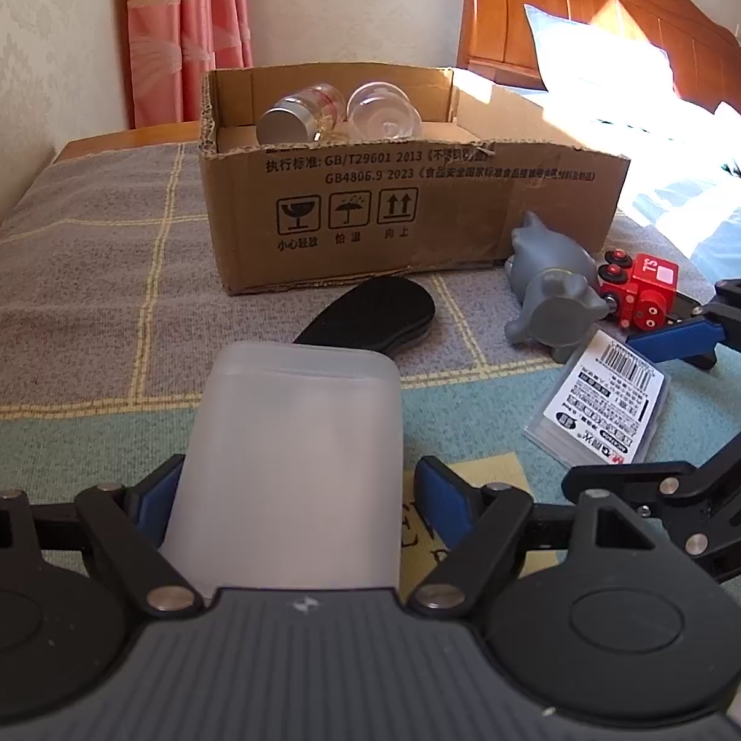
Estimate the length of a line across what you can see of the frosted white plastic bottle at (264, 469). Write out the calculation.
Actual size: about 5.8 cm
Endpoints: (183, 467), (401, 474)
Size in the image = sqrt((401 - 183)^2 + (474 - 467)^2) = 218 px
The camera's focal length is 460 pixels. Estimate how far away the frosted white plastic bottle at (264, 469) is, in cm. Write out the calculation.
Distance from the camera = focal length * actual size / size in the image = 460 * 5.8 / 218 = 12.2 cm
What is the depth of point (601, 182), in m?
0.22
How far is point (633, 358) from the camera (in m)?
0.19
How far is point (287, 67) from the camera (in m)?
0.36
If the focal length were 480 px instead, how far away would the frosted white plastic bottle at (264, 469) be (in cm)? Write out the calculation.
Distance from the camera = focal length * actual size / size in the image = 480 * 5.8 / 218 = 12.8 cm
